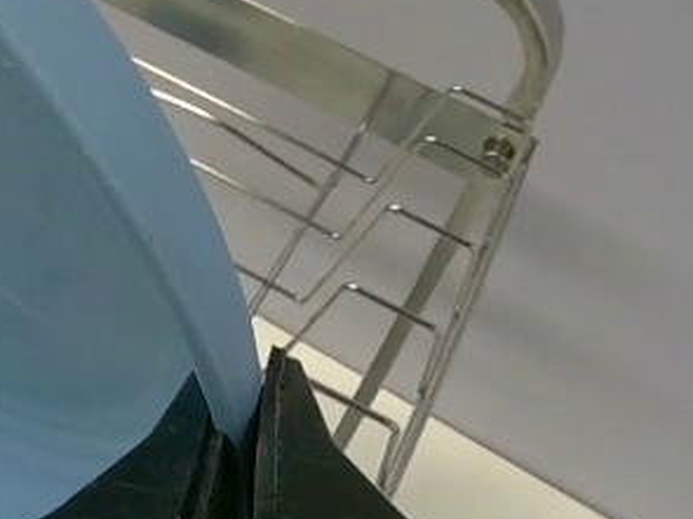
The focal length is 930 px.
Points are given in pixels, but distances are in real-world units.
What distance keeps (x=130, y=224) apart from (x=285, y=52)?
245mm

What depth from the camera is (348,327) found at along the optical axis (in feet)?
2.139

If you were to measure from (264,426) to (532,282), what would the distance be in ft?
1.437

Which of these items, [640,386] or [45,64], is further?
[640,386]

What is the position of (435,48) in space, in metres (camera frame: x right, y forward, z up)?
(0.041, 0.435, 0.099)

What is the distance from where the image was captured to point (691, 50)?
39.8cm

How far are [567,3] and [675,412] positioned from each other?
0.267 m

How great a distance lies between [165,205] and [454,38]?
348mm

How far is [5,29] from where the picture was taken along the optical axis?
0.081m

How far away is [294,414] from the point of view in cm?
11.3

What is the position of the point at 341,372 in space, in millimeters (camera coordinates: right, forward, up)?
(-4, 668, -81)

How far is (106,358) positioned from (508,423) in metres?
0.495

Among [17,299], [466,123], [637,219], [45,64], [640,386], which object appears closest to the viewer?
[45,64]

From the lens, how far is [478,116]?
0.310m

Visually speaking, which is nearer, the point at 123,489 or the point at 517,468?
the point at 123,489

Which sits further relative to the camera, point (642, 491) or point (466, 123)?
point (642, 491)

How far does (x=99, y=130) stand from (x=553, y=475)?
2.002ft

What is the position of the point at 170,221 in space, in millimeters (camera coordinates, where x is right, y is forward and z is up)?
(-19, 98, 4)

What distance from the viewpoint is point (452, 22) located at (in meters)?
0.421

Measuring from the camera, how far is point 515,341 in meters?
0.576

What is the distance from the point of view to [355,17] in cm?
44.5

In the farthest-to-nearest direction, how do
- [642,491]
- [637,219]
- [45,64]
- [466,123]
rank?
[642,491] → [637,219] → [466,123] → [45,64]

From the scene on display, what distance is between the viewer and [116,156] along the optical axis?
9.0 centimetres
